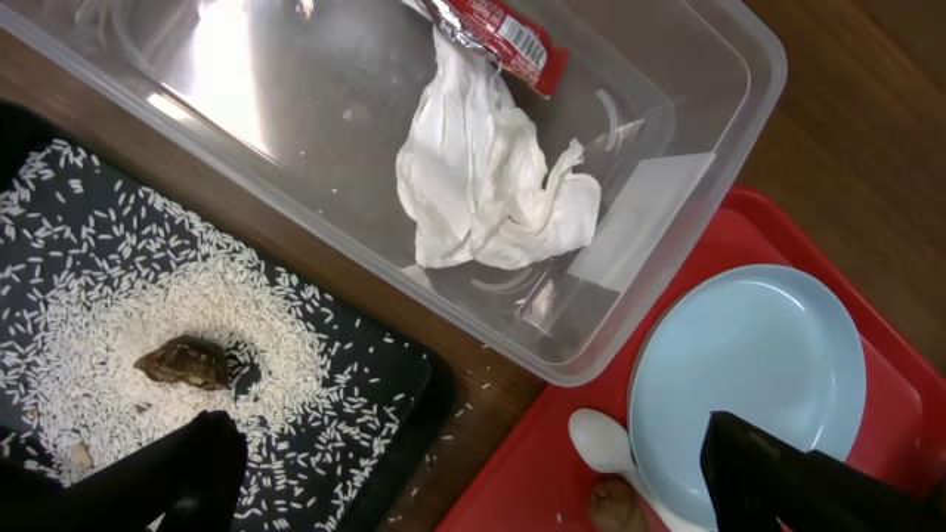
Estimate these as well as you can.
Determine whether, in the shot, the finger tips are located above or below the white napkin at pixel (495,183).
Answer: Below
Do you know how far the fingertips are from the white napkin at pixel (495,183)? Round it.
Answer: 20 cm
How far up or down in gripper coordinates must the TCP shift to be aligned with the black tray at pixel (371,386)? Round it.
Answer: Down 12 cm
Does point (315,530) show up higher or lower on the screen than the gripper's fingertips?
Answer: Lower
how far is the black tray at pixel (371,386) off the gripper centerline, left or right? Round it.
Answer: Left 6 cm
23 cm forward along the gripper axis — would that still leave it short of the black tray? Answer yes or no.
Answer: No
